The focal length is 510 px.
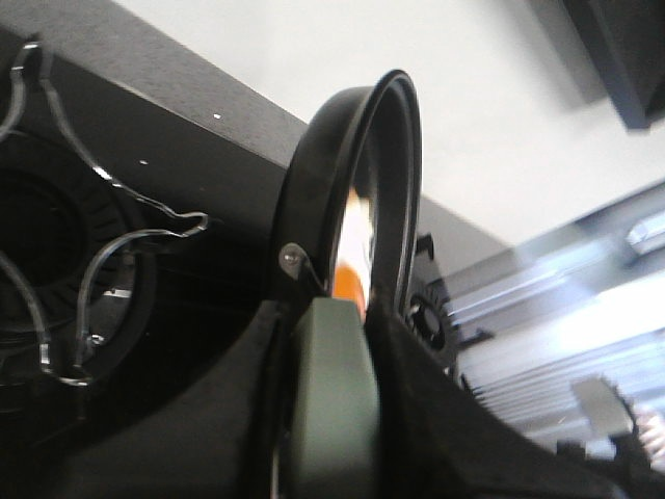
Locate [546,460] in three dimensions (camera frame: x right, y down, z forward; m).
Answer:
(0.027, 0.029, 0.065)

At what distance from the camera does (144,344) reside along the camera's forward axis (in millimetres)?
331

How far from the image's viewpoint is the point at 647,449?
0.345 meters

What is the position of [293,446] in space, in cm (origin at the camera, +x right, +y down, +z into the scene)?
(-0.6, 3.3, 7.7)

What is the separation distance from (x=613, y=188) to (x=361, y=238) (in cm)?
88.5

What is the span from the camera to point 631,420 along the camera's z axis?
1.134 feet

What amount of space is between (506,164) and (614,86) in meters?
0.201

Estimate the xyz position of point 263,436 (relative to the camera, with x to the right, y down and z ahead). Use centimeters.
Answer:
(-1.0, 3.1, 7.6)

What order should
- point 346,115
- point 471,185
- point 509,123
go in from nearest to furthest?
1. point 346,115
2. point 509,123
3. point 471,185

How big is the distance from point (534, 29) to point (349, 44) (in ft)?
0.694

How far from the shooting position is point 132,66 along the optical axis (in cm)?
44.1

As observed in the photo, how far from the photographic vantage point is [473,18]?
53.8 centimetres

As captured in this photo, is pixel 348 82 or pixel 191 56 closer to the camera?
pixel 191 56

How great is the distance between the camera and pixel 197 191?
436 mm

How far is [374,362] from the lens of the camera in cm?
10.2

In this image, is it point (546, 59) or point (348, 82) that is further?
point (546, 59)

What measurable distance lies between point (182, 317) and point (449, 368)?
0.338m

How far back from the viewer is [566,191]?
3.087 feet

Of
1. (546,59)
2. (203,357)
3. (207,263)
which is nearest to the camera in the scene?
(203,357)

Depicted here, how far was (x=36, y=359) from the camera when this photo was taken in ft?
0.875

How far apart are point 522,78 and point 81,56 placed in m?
0.495

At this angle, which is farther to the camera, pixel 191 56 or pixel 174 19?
pixel 191 56

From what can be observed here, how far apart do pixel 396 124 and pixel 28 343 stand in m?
0.218
